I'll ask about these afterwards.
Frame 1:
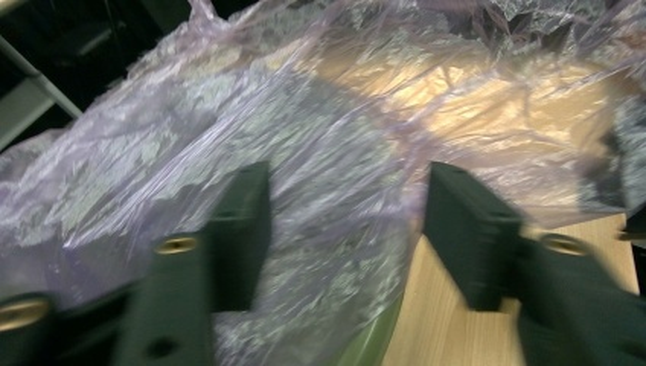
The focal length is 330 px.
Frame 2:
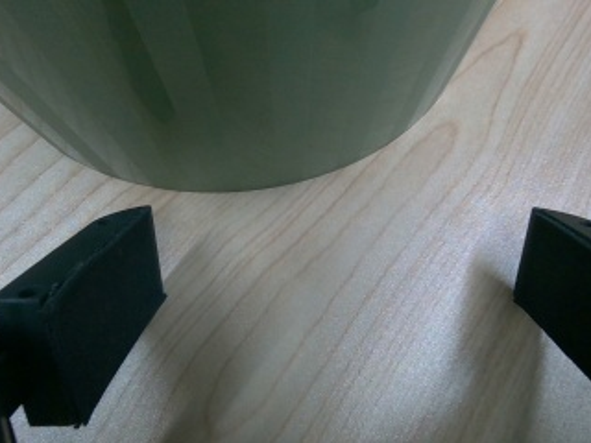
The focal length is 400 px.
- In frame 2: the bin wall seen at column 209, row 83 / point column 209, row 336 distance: 0.2 ft
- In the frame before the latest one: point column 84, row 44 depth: 5.1 ft
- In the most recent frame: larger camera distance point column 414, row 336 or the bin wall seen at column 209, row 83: point column 414, row 336
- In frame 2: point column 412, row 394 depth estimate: 0.3 ft
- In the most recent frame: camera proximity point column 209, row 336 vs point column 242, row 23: point column 242, row 23
